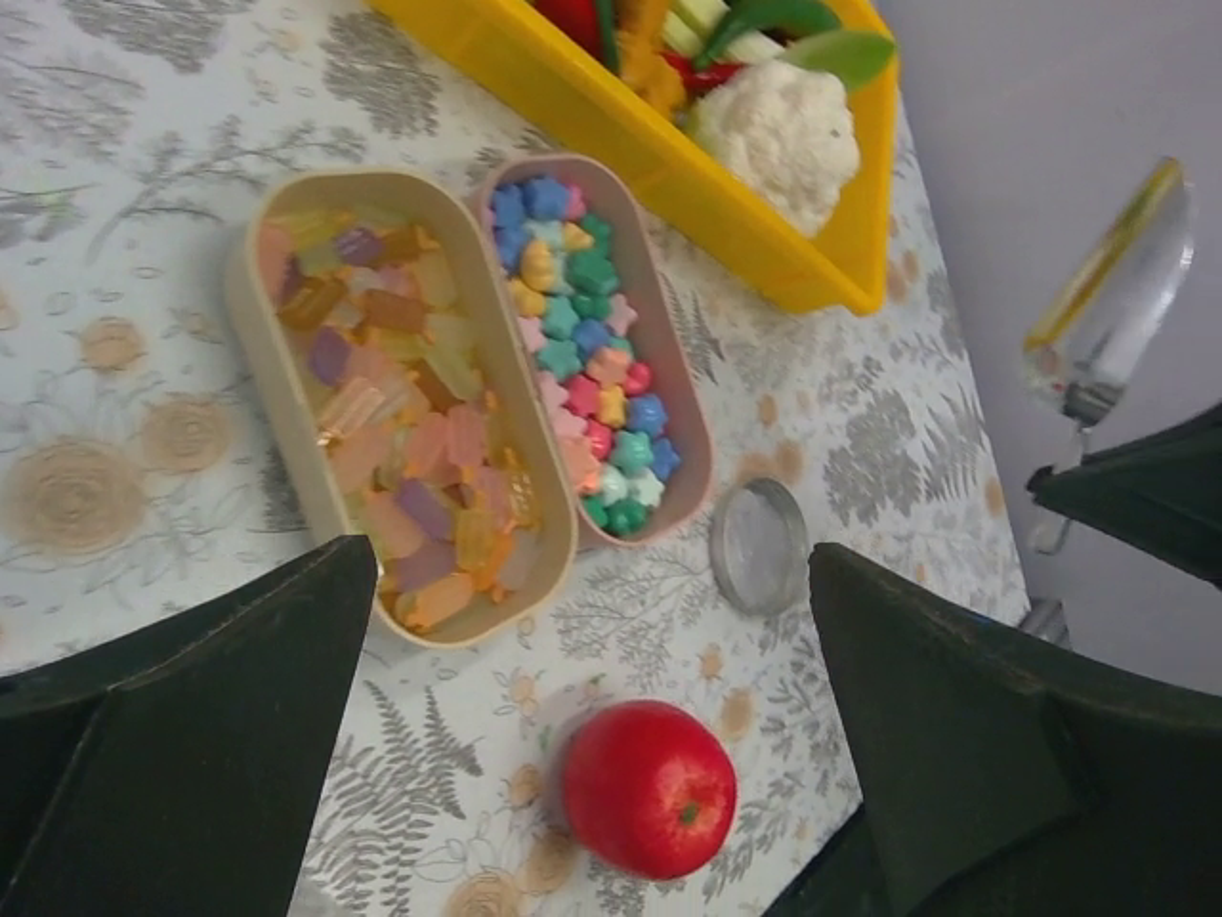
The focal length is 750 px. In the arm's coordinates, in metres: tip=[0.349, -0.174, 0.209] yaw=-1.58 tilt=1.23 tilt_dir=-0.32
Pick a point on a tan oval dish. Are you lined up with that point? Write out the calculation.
Tan oval dish: at (388, 190)
Going straight down, the gripper lands at: (276, 596)
Error right in the picture ≈ 0.015 m
Error up in the picture ≈ 0.162 m
Picture right, in the arm's axes = (cos(yaw), sin(yaw)) = (cos(-1.58), sin(-1.58)) = (-0.009, -1.000)
Picture up, in the arm's axes = (-sin(yaw), cos(yaw)) = (1.000, -0.009)
Move = error right · picture right + error up · picture up = 0.015 · (-0.009, -1.000) + 0.162 · (1.000, -0.009) = (0.162, -0.016) m
New position = tip + move = (0.349, -0.174) + (0.162, -0.016) = (0.511, -0.190) m
Distance to move = √(0.162² + (-0.016)²) = 0.163 m
Lined up (within 0.02 m)? 0.163 ≥ 0.02, so no
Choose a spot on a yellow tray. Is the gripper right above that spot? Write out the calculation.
Yellow tray: at (493, 39)
Going straight down, the gripper lands at: (276, 596)
Error right in the picture ≈ 0.056 m
Error up in the picture ≈ 0.256 m
Picture right, in the arm's axes = (cos(yaw), sin(yaw)) = (cos(-1.58), sin(-1.58)) = (-0.009, -1.000)
Picture up, in the arm's axes = (-sin(yaw), cos(yaw)) = (1.000, -0.009)
Move = error right · picture right + error up · picture up = 0.056 · (-0.009, -1.000) + 0.256 · (1.000, -0.009) = (0.255, -0.058) m
New position = tip + move = (0.349, -0.174) + (0.255, -0.058) = (0.604, -0.232) m
Distance to move = √(0.255² + (-0.058)²) = 0.262 m
Lined up (within 0.02 m)? 0.262 ≥ 0.02, so no
